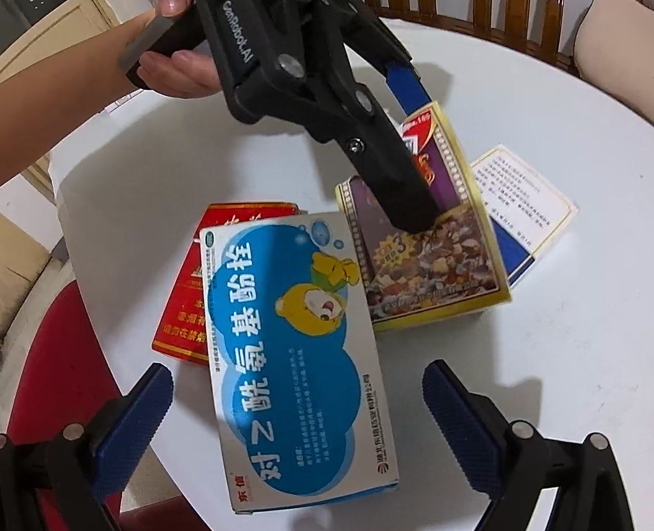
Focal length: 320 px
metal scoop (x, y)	not in the image
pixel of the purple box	(432, 267)
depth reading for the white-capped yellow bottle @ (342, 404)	no white-capped yellow bottle in view
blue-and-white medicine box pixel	(294, 359)
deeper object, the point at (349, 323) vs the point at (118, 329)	the point at (118, 329)
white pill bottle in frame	no
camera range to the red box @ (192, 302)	6 in
